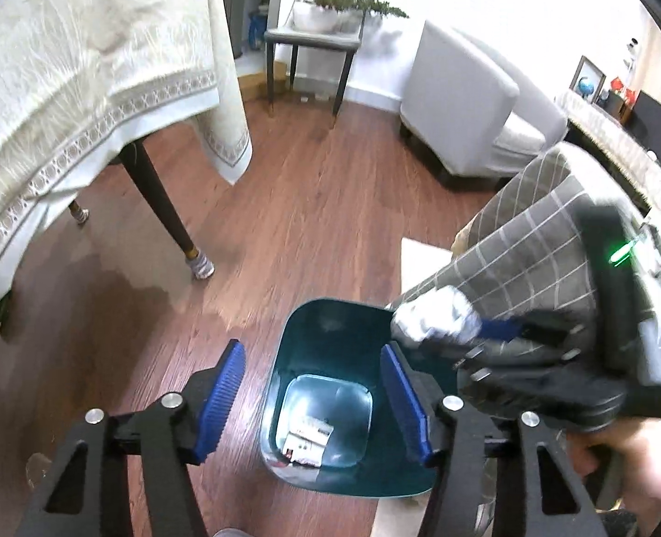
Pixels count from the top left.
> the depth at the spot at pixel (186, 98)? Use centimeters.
24.5 centimeters.
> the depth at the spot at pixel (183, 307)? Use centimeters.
58.6 centimeters.
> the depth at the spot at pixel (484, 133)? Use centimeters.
79.7 centimeters.
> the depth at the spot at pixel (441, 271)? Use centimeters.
38.2 centimeters.
